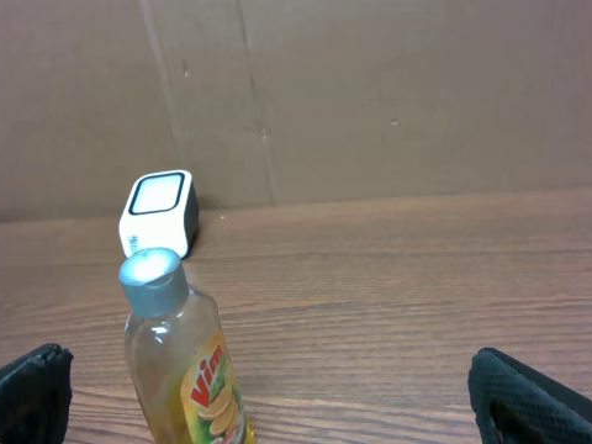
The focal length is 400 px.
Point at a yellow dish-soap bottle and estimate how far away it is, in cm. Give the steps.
Position in the image: (176, 349)
Opposite edges: (128, 367), (224, 339)
Size in pixels = √((224 − 128)² + (367 − 339)²) = 100 px
True size ≈ 5.4 cm
Distance = focal length × true size / size in pixels = 400 × 5.4 / 100 = 21.6 cm
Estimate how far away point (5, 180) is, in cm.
76.7
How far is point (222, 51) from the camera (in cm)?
56.7
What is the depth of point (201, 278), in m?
0.490
